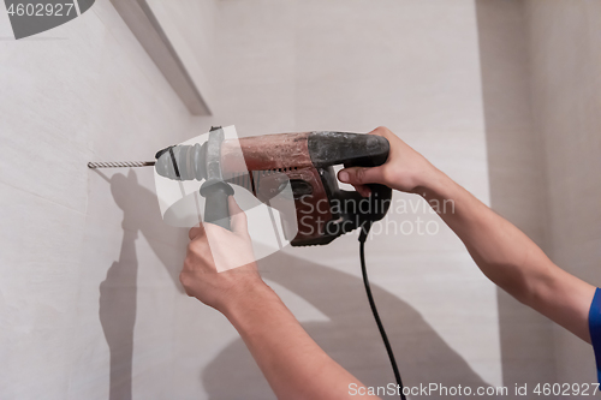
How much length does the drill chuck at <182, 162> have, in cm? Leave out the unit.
7.3
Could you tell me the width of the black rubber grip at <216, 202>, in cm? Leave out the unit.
4.3
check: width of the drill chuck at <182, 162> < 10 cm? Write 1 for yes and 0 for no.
1
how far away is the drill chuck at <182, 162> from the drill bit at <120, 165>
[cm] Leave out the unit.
9.7
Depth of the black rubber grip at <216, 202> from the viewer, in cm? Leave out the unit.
58.5
